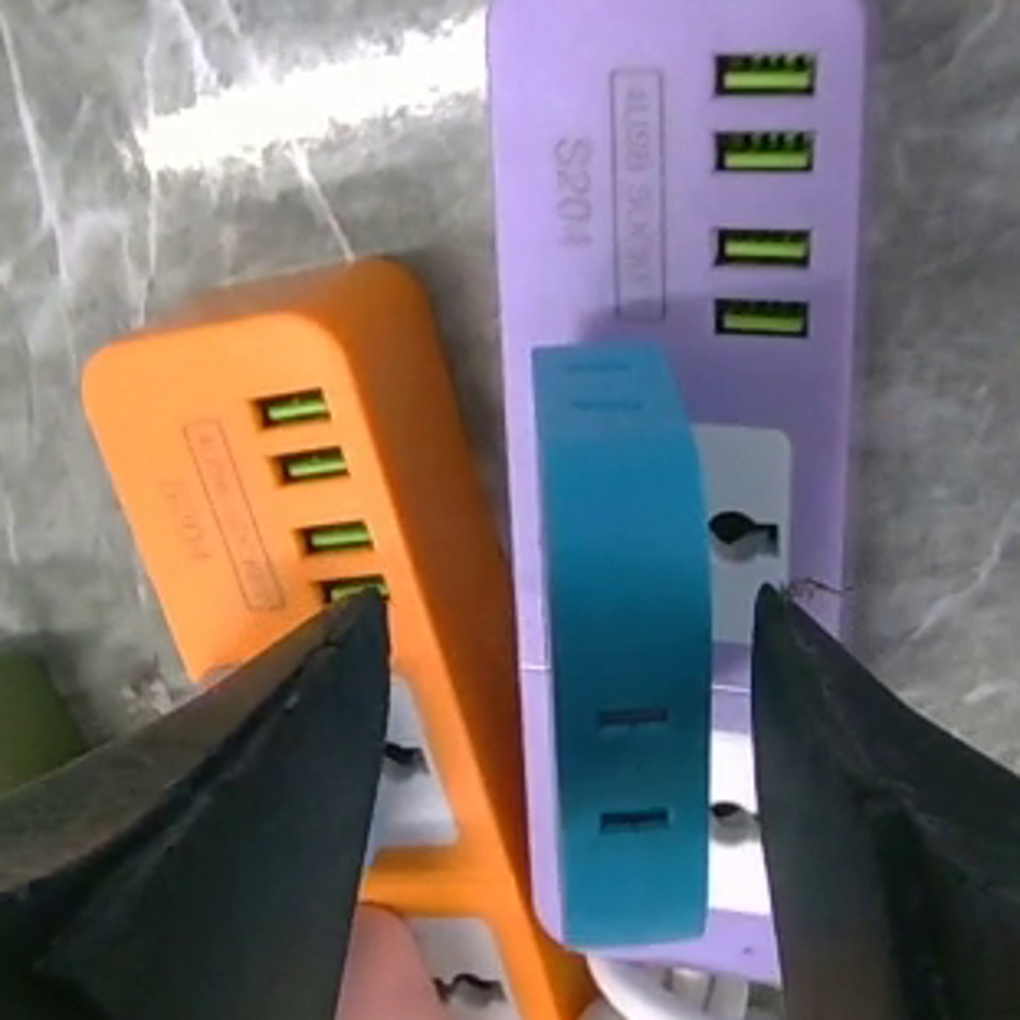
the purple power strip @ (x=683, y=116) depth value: 0.16 m
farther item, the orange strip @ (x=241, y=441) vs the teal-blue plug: The orange strip
